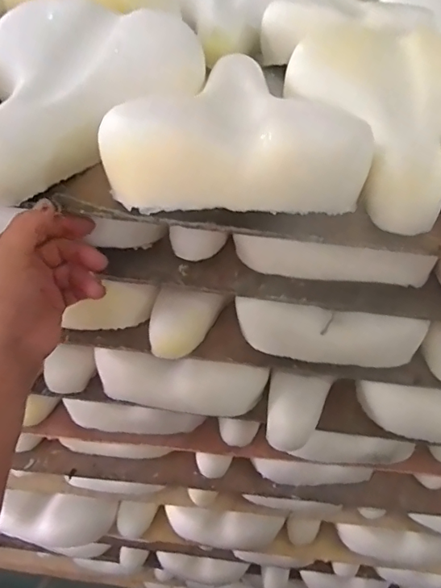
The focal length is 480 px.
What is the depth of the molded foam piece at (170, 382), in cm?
50.2
